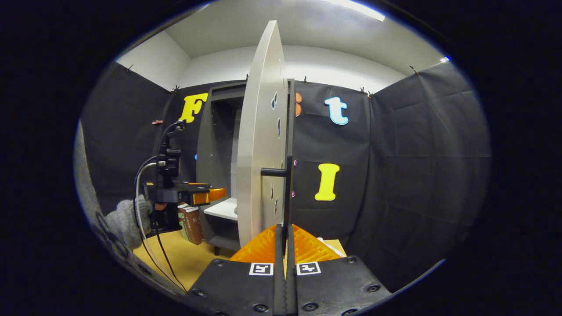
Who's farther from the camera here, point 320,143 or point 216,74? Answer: point 216,74
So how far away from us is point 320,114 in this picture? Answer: approximately 92.2 cm
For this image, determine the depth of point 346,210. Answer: approximately 93.7 cm
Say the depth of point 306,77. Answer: approximately 98.5 cm
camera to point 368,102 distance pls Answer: approximately 92.4 cm
